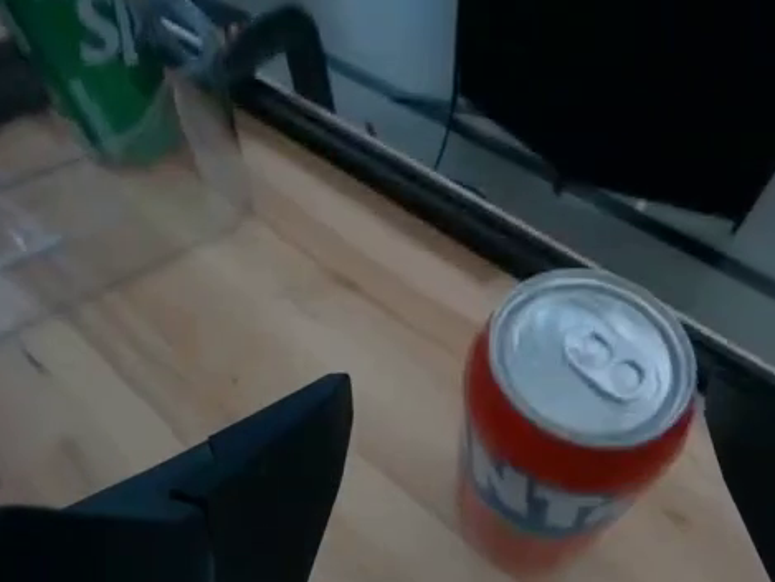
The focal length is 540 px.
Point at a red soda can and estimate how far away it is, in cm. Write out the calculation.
Pixel: (582, 369)
Opposite edges: (477, 338), (638, 492)
Span in pixels = √((638 - 477)² + (492 - 338)²) = 223 px
True span ≈ 5.8 cm
Distance = focal length · true span / span in pixels = 540 · 5.8 / 223 = 14.0 cm
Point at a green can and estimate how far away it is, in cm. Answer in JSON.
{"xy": [75, 33], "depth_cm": 28.4}
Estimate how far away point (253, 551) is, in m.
0.068
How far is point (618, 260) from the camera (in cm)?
148.5
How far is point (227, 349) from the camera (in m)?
0.280
